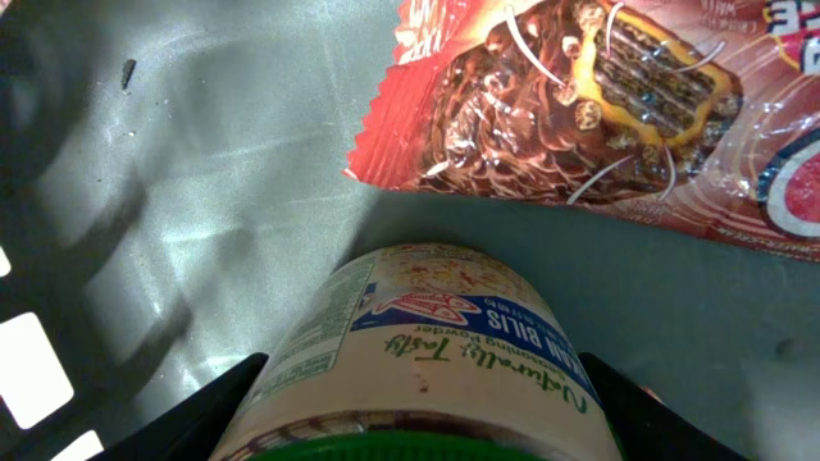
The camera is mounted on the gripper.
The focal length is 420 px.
[request] left/right distance from the fingertips to the packet at 628,109
(Unit: inches) Answer in a sentence.
[reply] I'd say 1.5 inches to the right.
[request] As the gripper's camera sees it, which way, up or down, to aim at the packet at 628,109? Answer in a sentence.
[reply] It's up.
